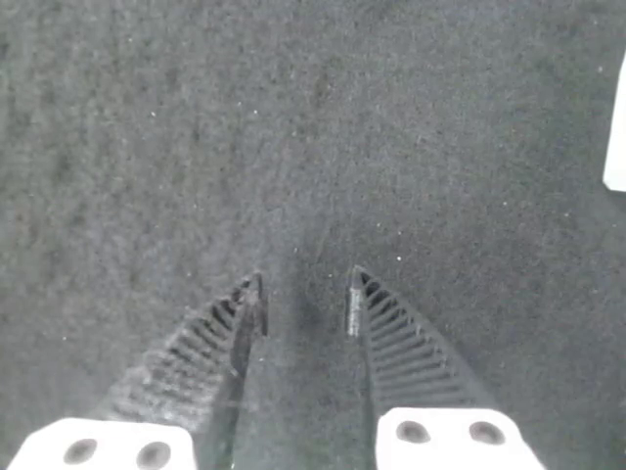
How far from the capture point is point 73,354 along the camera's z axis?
0.460 feet

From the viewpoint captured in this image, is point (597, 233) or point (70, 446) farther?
point (597, 233)

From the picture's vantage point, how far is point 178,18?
137mm

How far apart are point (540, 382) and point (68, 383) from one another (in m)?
0.145

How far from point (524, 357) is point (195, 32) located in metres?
0.140

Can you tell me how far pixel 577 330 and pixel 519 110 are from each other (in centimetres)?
6.8

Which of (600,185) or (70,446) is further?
(600,185)

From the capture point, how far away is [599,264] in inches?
5.21

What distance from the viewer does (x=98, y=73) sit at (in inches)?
5.45

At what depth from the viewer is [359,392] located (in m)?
0.134

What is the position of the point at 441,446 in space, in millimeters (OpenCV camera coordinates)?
(21, 34, 69)

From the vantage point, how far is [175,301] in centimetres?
13.8

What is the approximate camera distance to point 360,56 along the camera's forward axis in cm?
13.4

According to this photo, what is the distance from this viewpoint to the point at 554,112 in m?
0.132

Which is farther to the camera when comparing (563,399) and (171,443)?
(563,399)

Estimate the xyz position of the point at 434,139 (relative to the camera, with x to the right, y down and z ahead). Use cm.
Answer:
(3.8, -2.7, 13.4)

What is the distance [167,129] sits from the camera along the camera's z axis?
13.8 centimetres

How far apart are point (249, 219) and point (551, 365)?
0.329 ft

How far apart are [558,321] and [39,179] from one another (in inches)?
6.48

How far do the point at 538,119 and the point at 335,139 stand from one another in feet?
0.198

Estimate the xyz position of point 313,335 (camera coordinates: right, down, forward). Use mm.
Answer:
(2, 33, 136)
